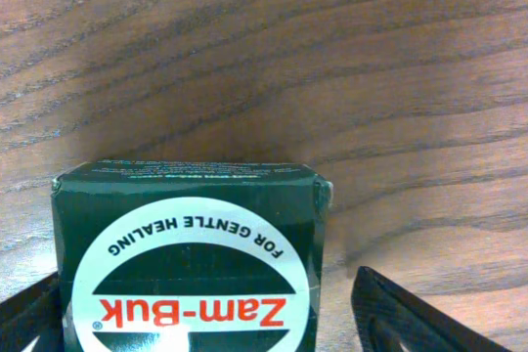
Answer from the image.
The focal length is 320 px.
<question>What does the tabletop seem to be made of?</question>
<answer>It seems to be made of wood, or something with a wood-grain finish.</answer>
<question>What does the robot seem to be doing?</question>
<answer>It seems to be picking up or placing a small green package on a surface.</answer>
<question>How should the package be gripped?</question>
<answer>Gently by its opposite sides, without crushing it.</answer>
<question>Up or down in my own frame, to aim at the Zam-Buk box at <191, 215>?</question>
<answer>Up</answer>
